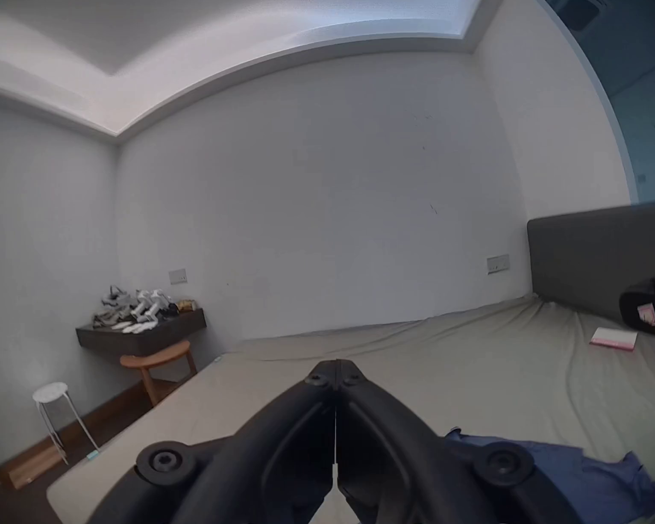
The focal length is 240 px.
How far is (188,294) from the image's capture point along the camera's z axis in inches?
62.98

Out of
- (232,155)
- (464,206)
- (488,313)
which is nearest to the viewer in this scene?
(488,313)

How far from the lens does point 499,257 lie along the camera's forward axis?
1287 mm

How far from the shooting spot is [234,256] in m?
1.53

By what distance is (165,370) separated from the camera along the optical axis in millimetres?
1633

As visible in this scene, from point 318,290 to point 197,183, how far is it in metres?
1.15

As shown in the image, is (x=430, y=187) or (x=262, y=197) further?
(x=262, y=197)

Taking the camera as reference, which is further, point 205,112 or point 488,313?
point 205,112

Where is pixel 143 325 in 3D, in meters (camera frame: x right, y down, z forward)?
(-1.062, 0.374, 1.117)

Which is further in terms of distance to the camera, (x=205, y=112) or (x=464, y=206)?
(x=205, y=112)

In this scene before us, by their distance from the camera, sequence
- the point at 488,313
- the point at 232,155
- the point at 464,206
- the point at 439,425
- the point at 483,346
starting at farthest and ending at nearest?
1. the point at 232,155
2. the point at 464,206
3. the point at 488,313
4. the point at 483,346
5. the point at 439,425

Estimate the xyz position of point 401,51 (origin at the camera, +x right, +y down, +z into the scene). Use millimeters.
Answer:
(527, -1536, 1272)

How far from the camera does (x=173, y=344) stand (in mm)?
1231

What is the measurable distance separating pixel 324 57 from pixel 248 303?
1.80m

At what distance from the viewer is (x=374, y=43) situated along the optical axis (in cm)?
119.5

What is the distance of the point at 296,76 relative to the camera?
1.39 metres

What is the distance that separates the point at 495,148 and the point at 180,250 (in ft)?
7.64

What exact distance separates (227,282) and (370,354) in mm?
1038

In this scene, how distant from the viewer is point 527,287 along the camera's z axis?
4.139 feet

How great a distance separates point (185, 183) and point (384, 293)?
1599 millimetres

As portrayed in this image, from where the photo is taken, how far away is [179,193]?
1.56 m

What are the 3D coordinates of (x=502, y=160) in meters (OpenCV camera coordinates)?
(1.155, -0.670, 1.241)

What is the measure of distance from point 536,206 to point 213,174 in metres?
2.16
